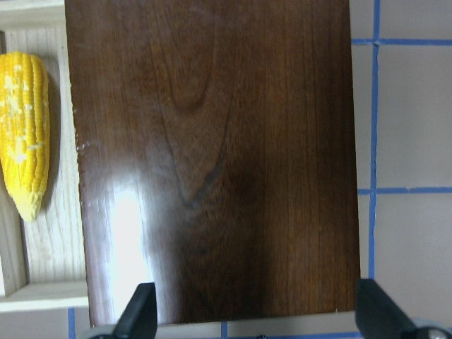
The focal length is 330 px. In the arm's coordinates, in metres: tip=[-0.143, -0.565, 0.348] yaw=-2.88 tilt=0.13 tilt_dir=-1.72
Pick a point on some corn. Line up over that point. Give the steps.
Corn: at (24, 79)
Spot straight below the gripper: (234, 232)
Offset right in the image ≈ -0.211 m
Offset up in the image ≈ 0.155 m
Image right, in the arm's axes = (cos(yaw), sin(yaw)) = (cos(-2.88), sin(-2.88)) = (-0.966, -0.259)
Image up, in the arm's axes = (-sin(yaw), cos(yaw)) = (0.259, -0.966)
Move = offset right · image right + offset up · image up = -0.211 · (-0.966, -0.259) + 0.155 · (0.259, -0.966) = (0.244, -0.095) m
Target = tip + move = (-0.143, -0.565) + (0.244, -0.095) = (0.101, -0.660) m
Distance to move = √(0.244² + (-0.095)²) = 0.262 m
Already lined up (within 0.02 m)? 0.262 ≥ 0.02, so no
